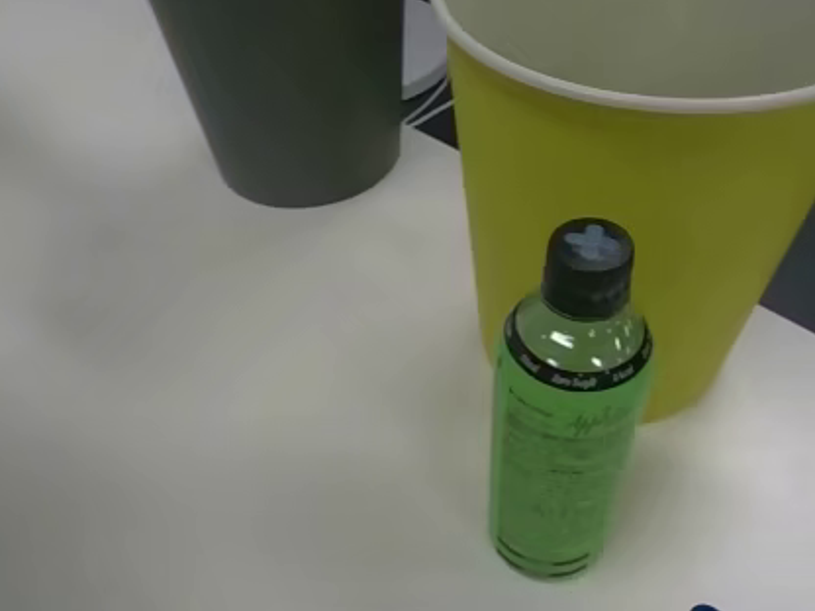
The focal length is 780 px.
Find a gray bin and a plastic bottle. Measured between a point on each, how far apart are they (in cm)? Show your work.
Gray bin: pixel (277, 16), depth ≈ 47.8 cm
Plastic bottle: pixel (571, 408), depth ≈ 28.8 cm
Difference across the image ≈ 28.4 cm
Depth difference = 47.8 - 28.8 = 19.0 cm
Straight-line distance = √(difference across the image² + depth difference²) = √(28.4² + 19.0²) = 34.2 cm
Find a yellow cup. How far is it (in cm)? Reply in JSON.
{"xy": [651, 134], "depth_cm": 28.5}
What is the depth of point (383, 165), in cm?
62.3
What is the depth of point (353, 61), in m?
0.525
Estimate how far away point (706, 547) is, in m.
0.413
